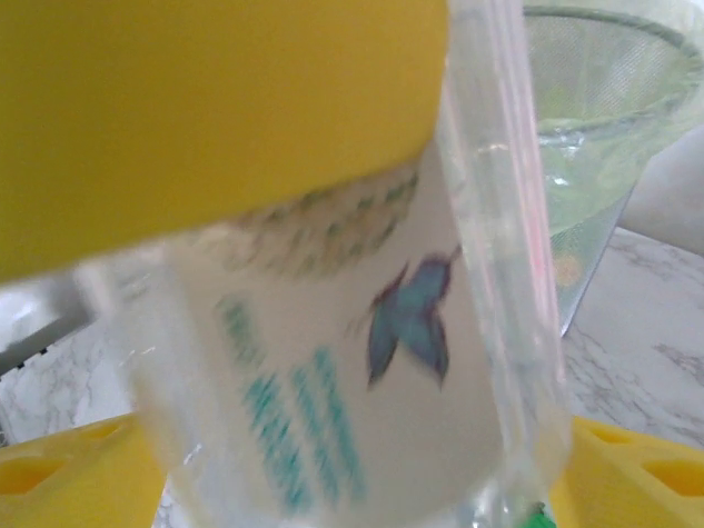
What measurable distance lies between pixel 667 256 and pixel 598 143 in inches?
15.58

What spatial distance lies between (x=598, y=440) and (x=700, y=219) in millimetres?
608

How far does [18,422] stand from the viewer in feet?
1.60

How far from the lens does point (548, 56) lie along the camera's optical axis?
0.42 meters

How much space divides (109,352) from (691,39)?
0.65 metres

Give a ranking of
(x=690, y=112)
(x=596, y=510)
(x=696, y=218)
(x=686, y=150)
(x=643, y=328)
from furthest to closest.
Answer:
(x=696, y=218) > (x=686, y=150) > (x=643, y=328) > (x=690, y=112) > (x=596, y=510)

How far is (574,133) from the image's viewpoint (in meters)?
0.24

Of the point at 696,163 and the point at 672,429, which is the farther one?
the point at 696,163

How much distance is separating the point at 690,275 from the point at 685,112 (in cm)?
34.5

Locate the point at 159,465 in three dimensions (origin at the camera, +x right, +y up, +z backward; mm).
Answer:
(-40, -42, -90)

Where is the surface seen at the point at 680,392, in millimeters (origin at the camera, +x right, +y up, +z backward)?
(315, -124, -415)

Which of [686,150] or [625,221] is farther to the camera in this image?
[625,221]

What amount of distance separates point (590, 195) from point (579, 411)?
0.798ft

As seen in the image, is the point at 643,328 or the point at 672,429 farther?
the point at 643,328

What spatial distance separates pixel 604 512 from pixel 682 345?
489mm

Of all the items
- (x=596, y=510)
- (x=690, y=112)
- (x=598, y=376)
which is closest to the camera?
(x=596, y=510)

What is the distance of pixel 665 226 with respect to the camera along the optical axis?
22.46 inches

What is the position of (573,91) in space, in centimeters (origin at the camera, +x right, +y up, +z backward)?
(21.4, 16.7, -42.1)

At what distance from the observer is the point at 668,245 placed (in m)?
0.58

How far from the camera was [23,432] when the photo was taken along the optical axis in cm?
47.6

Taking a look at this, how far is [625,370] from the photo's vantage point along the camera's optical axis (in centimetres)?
43.9

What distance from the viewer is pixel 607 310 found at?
1.623ft

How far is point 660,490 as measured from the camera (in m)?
0.06
